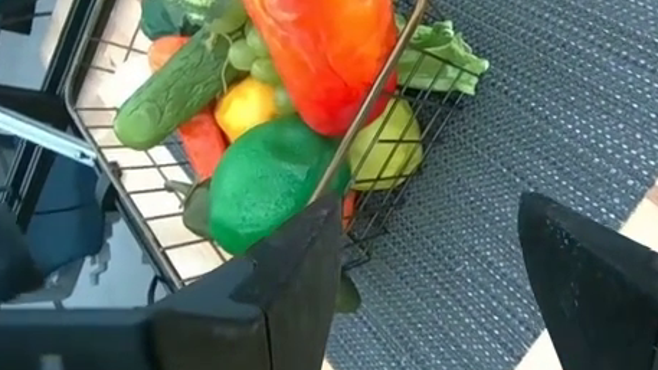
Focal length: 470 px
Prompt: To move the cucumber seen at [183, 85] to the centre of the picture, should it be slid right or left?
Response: right

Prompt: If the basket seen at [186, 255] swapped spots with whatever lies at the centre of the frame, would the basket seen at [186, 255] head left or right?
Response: right

